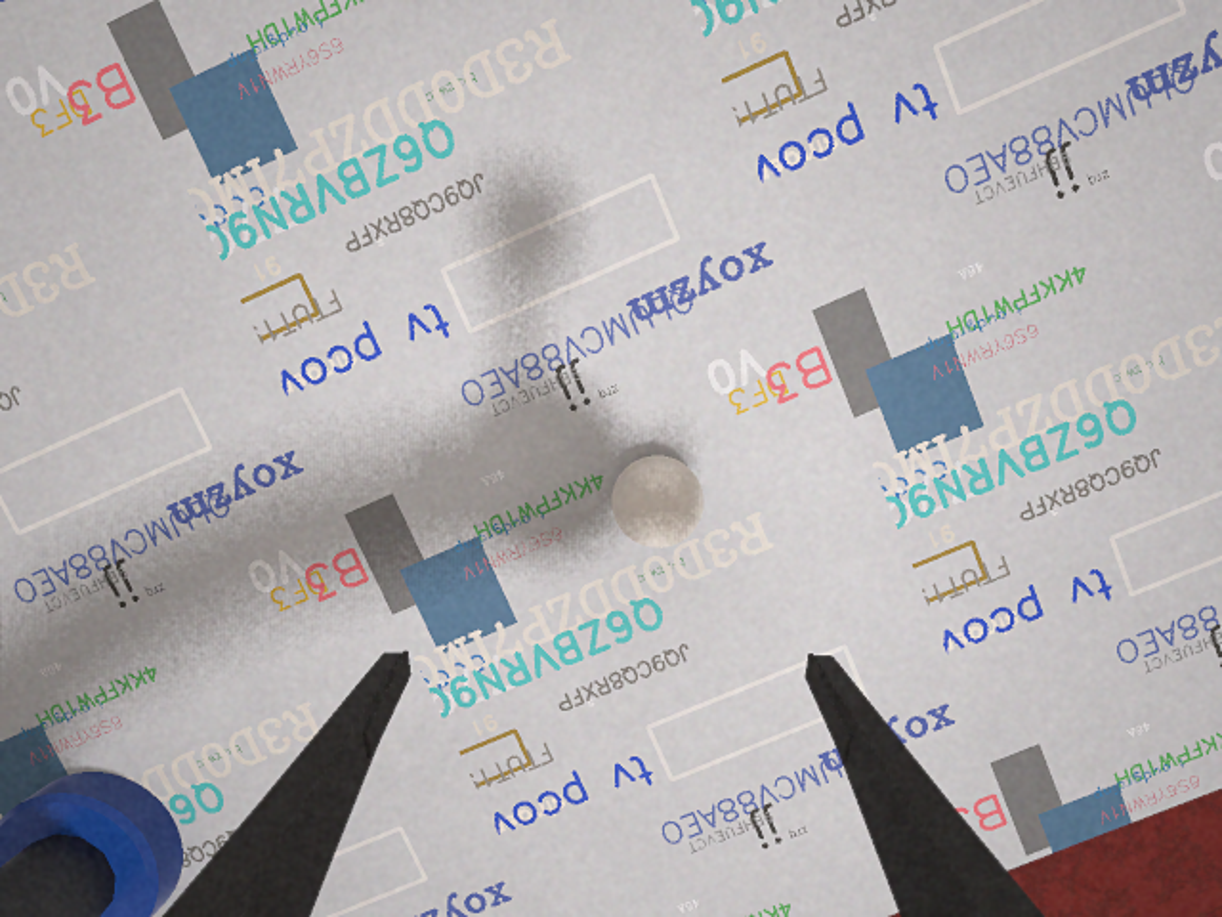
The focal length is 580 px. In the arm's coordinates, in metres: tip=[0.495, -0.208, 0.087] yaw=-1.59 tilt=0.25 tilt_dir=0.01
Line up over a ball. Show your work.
Ball: pixel (657, 501)
Where the gripper would land: (611, 529)
Gap right in the image ≈ 0.021 m
Gap up in the image ≈ 0.022 m
Image right, in the arm's axes = (cos(yaw), sin(yaw)) = (cos(-1.59), sin(-1.59)) = (-0.019, -1.000)
Image up, in the arm's axes = (-sin(yaw), cos(yaw)) = (1.000, -0.019)
Move = gap right × image right + gap up × image up = 0.021 × (-0.019, -1.000) + 0.022 × (1.000, -0.019) = (0.022, -0.021) m
New position = tip + move = (0.495, -0.208) + (0.022, -0.021) = (0.517, -0.229) m
Length of the move = √(0.022² + (-0.021)²) = 0.030 m
Lined up to begin with (within 0.02 m)? 0.030 ≥ 0.02, so no
